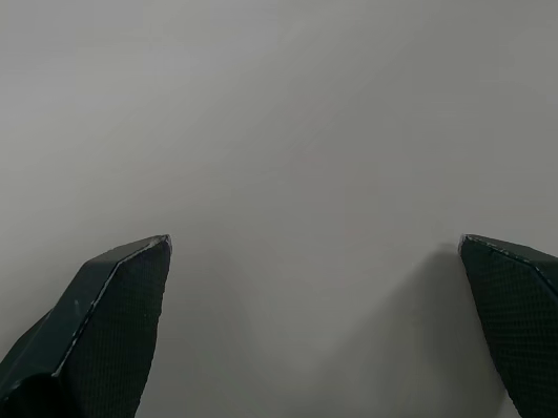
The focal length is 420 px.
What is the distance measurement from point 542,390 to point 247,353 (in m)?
0.06

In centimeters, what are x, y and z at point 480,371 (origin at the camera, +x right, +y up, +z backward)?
(4.4, -3.6, -9.0)

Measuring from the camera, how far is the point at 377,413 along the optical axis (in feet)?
0.29

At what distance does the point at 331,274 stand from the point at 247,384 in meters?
0.03

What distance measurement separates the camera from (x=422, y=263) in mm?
106

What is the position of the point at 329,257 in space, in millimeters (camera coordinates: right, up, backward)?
(13, -13, -108)

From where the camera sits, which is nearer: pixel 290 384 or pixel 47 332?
pixel 47 332

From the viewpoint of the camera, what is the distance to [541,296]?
0.07 metres

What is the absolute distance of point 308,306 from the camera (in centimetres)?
10.1

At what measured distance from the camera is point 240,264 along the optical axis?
0.11m

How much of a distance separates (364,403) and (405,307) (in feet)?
0.08

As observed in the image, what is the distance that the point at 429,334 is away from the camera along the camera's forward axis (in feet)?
0.31

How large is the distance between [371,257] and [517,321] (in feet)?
0.12

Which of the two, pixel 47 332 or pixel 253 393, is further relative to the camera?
pixel 253 393

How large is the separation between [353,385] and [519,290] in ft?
0.13

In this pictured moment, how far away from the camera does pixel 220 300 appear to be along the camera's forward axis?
0.10 metres

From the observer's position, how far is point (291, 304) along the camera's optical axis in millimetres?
102

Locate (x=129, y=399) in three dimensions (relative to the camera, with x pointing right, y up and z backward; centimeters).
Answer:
(-2.6, -3.3, -7.2)

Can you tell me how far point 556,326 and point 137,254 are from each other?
0.07 m

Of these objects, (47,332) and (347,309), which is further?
(347,309)

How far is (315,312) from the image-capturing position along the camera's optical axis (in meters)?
0.10
